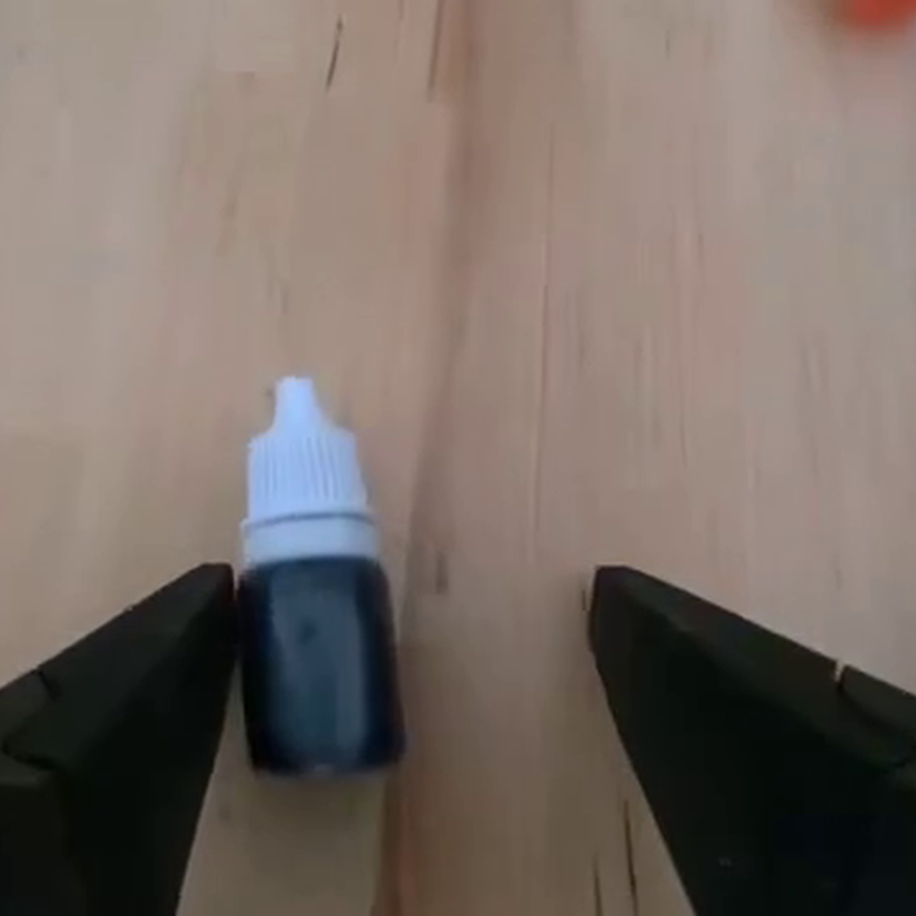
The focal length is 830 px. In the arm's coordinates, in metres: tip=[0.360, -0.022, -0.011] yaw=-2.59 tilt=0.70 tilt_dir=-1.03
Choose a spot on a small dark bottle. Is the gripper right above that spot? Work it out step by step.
Small dark bottle: at (316, 606)
Going straight down, the gripper lands at: (418, 608)
Offset right in the image: about -0.012 m
Offset up in the image: about -0.003 m
Image right, in the arm's axes = (cos(yaw), sin(yaw)) = (cos(-2.59), sin(-2.59)) = (-0.852, -0.524)
Image up, in the arm's axes = (-sin(yaw), cos(yaw)) = (0.524, -0.852)
Move = offset right * image right + offset up * image up = -0.012 * (-0.852, -0.524) + (-0.003) * (0.524, -0.852) = (0.009, 0.009) m
Target = tip + move = (0.360, -0.022) + (0.009, 0.009) = (0.369, -0.013) m
Length of the move = sqrt(0.009^2 + 0.009^2) = 0.013 m
Lined up (within 0.02 m)? 0.013 < 0.02, so yes
